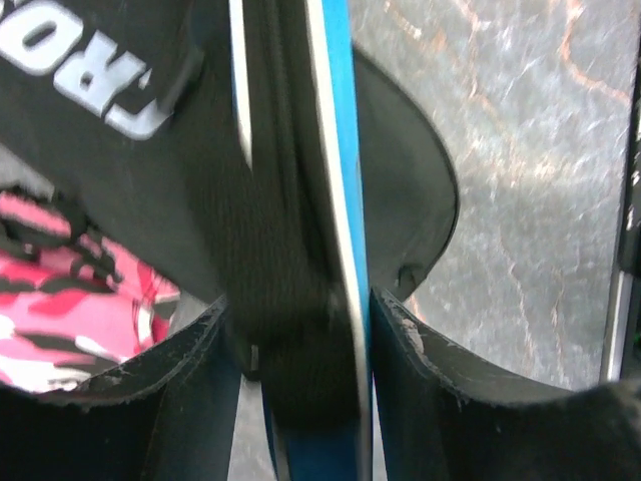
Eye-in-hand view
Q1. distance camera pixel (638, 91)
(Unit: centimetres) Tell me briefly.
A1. Roughly 31.2 centimeters from the viewpoint.

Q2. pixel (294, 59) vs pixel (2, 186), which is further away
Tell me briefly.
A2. pixel (2, 186)

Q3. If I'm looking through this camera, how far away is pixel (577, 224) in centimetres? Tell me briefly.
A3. About 34.4 centimeters.

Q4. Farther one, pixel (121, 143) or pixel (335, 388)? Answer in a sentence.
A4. Pixel (121, 143) is deeper.

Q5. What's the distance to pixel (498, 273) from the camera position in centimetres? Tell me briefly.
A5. 36.0 centimeters.

